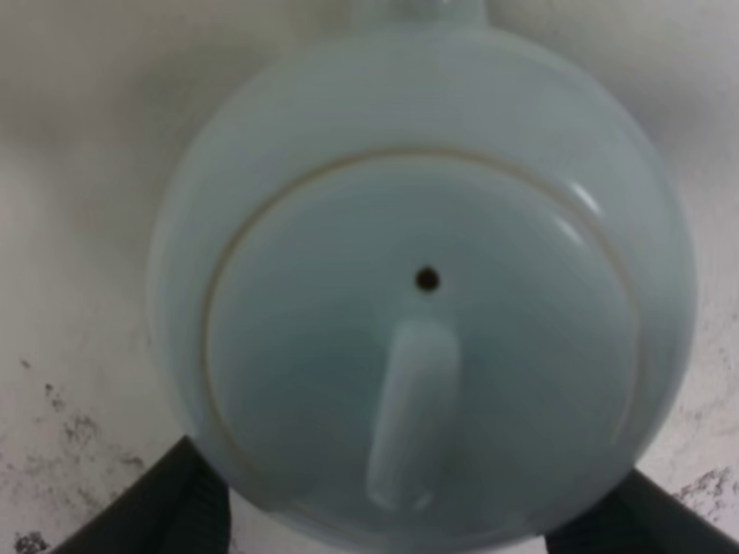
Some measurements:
Do you think the surface at x=98, y=438 or the surface at x=267, y=30 is closer to the camera?
Options: the surface at x=267, y=30 | the surface at x=98, y=438
Answer: the surface at x=267, y=30
Of the surface at x=39, y=92 and the surface at x=44, y=416, which sits deeper in the scene?
Options: the surface at x=44, y=416 | the surface at x=39, y=92
Answer: the surface at x=44, y=416
How far is the surface at x=684, y=178 from where the picture was taken?
Options: 9.5 centimeters | 14.3 centimeters | 4.2 centimeters | 6.3 centimeters
Answer: 14.3 centimeters
Depth check: is the surface at x=709, y=28 in front of the surface at x=110, y=426 from the camera's point of view?
Options: Yes | No
Answer: Yes
Between the surface at x=44, y=416 and the surface at x=709, y=28, what's the distance?
Options: 16.8 centimeters | 35.1 centimeters
Answer: 16.8 centimeters
